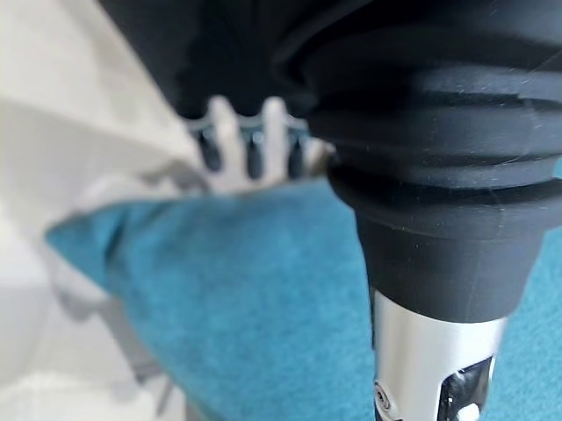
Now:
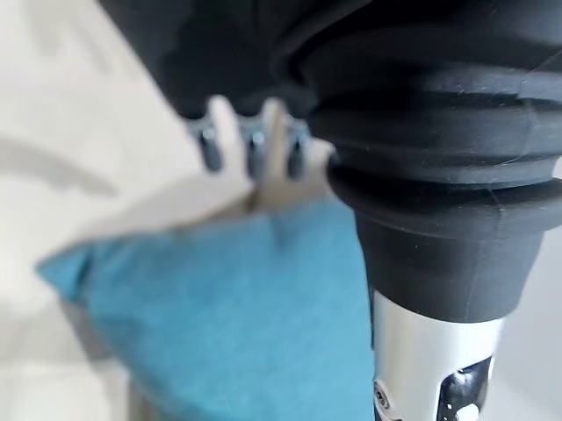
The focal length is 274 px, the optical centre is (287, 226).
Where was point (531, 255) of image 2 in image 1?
on the gripper
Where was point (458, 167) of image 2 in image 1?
on the gripper
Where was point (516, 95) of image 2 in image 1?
on the gripper
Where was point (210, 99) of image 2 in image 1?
on the gripper
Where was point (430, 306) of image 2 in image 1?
on the gripper
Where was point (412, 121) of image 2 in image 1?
on the gripper
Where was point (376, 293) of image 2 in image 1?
on the gripper
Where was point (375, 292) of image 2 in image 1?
on the gripper
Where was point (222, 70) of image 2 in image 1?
on the gripper
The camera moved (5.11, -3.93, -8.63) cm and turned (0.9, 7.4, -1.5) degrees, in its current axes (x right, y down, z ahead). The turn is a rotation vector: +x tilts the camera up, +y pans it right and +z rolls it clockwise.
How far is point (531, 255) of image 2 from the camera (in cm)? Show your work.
Same point in image 1: it moves with the camera, so can't triangulate
Depth ~ 6.7 cm
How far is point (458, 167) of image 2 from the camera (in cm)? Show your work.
Same point in image 1: it moves with the camera, so can't triangulate
Depth ~ 5.5 cm
